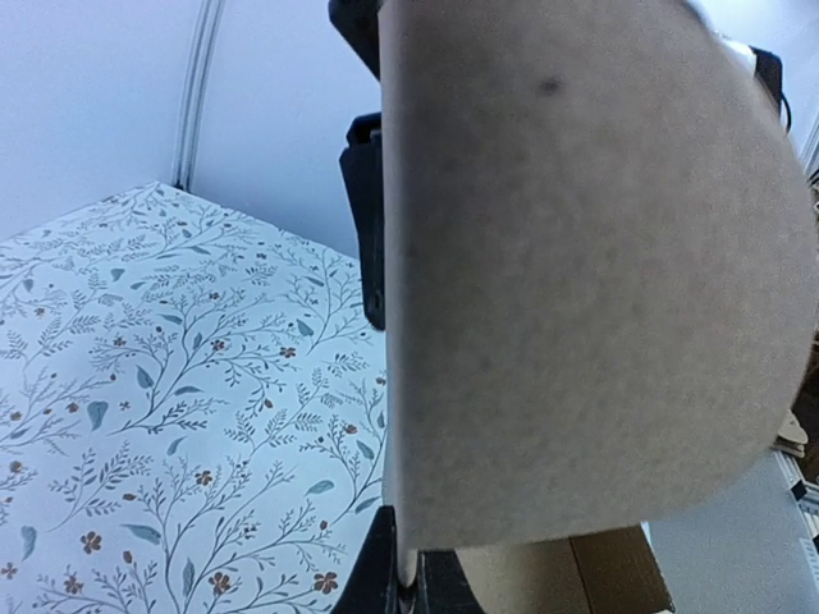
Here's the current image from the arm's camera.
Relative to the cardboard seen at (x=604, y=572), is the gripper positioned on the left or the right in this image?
Left

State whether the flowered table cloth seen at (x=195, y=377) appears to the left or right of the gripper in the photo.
Left

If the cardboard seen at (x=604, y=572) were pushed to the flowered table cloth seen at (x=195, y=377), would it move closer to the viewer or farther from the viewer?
Farther

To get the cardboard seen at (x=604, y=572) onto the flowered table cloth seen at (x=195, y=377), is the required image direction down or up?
Up

